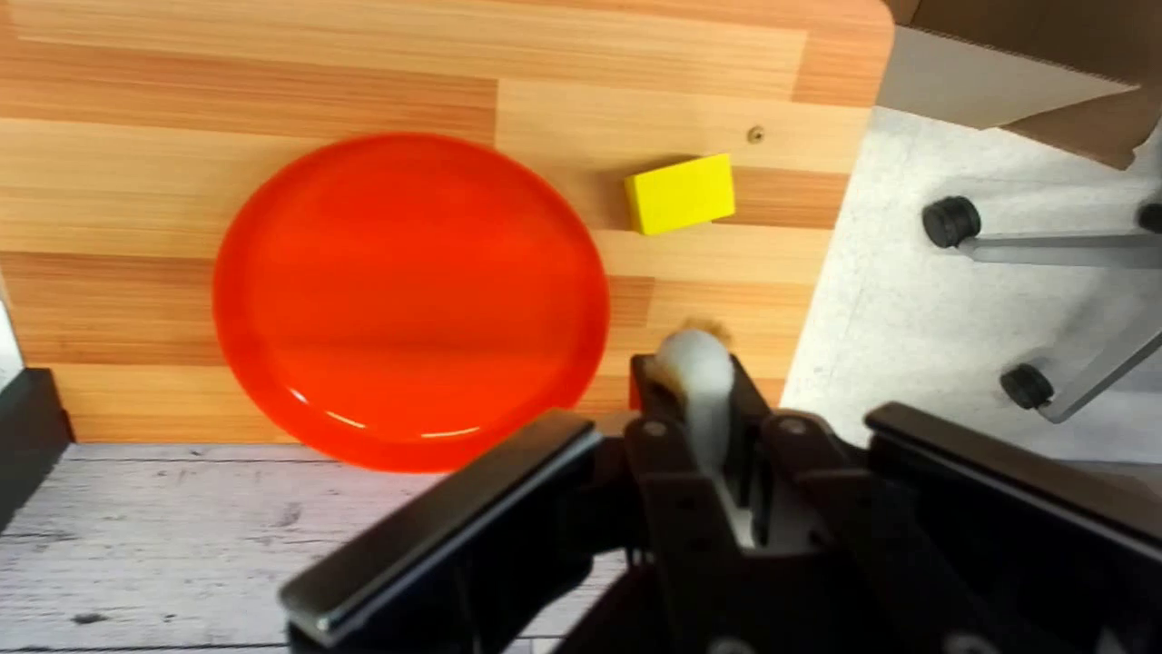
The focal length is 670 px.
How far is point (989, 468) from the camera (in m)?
0.109
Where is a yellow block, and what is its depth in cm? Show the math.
Location: (679, 193)
Endpoints: (631, 207), (731, 183)
Size in the image = √((731 - 631)² + (207 - 183)²) = 103 px
Actual size ≈ 4.3 cm
Distance = focal length × actual size / size in the image = 670 × 4.3 / 103 = 28.0 cm
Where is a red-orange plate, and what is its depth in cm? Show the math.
Location: (413, 292)
Endpoints: (242, 386), (570, 209)
Size in the image = √((570 - 242)² + (386 - 209)²) = 373 px
Actual size ≈ 18.1 cm
Distance = focal length × actual size / size in the image = 670 × 18.1 / 373 = 32.5 cm
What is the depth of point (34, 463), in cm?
32.0
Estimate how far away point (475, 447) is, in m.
0.355
